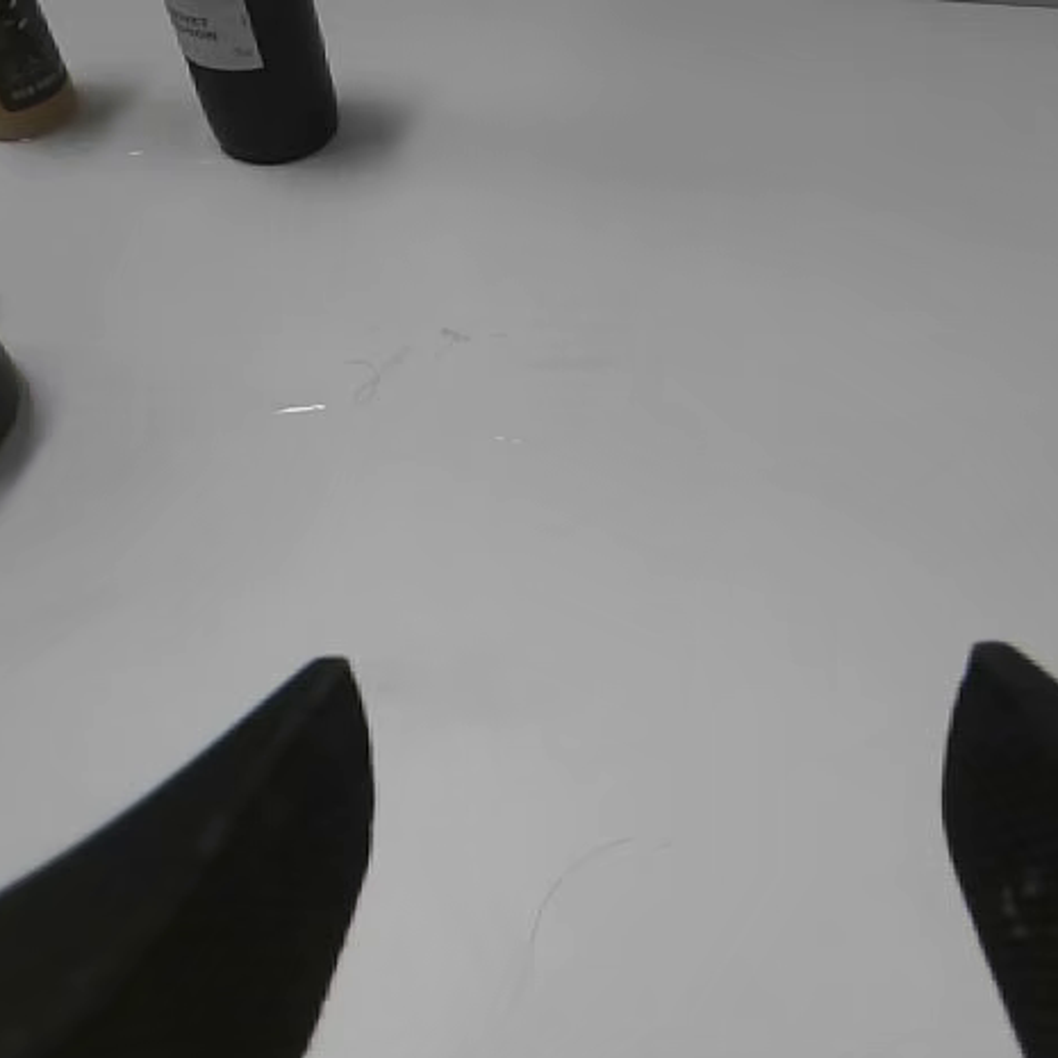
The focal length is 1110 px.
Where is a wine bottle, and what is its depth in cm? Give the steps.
Position in the image: (255, 76)
Endpoints: (197, 89), (325, 57)
Size in pixels = √((325 − 197)² + (89 − 57)²) = 132 px
True size ≈ 5.7 cm
Distance from the camera = focal length × true size / size in pixels = 1110 × 5.7 / 132 = 47.9 cm
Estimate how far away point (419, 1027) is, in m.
0.29
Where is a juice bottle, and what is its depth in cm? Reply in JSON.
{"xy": [7, 69], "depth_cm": 50.8}
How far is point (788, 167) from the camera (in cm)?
52.4
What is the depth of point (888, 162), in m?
0.53
